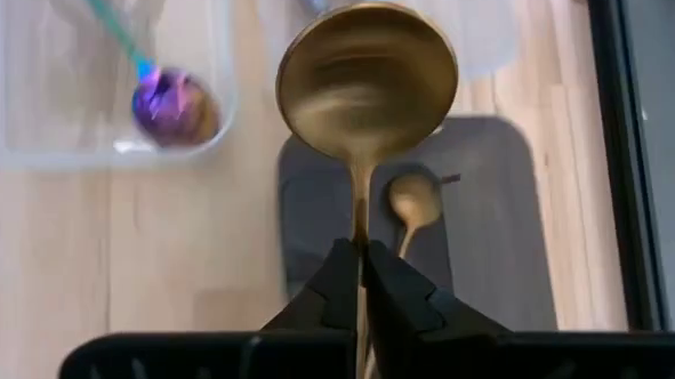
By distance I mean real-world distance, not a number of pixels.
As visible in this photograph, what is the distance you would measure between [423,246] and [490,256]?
4.7 centimetres

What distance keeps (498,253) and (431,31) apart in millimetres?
166

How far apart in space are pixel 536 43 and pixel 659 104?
0.137m

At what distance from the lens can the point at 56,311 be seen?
0.671 feet

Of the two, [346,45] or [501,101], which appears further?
[501,101]

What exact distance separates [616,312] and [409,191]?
0.226 metres

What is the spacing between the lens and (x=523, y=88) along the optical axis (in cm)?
31.3

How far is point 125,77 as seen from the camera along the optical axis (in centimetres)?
22.7

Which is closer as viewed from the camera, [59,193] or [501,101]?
[59,193]

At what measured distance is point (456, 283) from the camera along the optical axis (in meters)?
0.268

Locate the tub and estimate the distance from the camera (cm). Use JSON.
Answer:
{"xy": [184, 134], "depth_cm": 19.9}

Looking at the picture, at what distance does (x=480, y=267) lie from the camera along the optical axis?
0.244 meters

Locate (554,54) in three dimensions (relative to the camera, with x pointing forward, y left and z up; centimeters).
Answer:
(32.6, -19.1, 11.9)

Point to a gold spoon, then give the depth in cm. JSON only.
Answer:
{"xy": [367, 80], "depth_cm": 10.9}

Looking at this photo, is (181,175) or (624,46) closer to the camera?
(181,175)

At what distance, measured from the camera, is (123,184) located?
22.1 cm

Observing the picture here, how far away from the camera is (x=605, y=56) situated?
1.086 ft

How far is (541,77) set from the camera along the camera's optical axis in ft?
1.050

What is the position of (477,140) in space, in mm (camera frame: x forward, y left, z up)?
(220, -83, 29)
